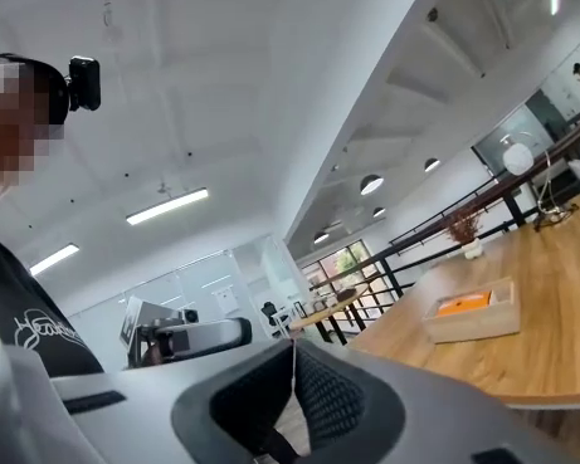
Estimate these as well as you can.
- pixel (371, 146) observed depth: 5160 millimeters
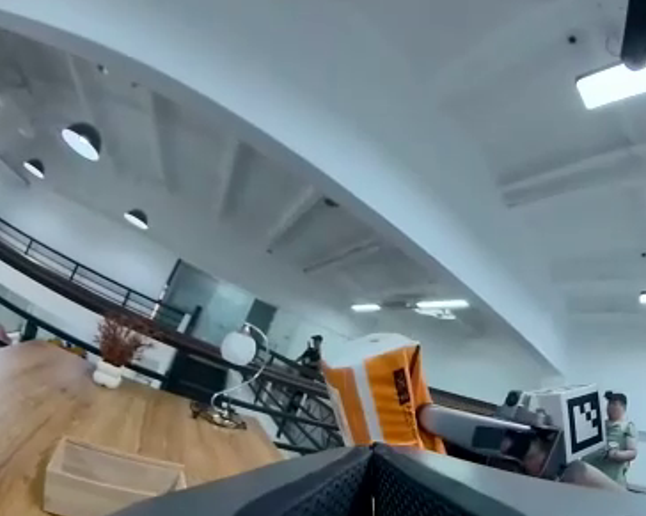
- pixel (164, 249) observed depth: 7029 millimeters
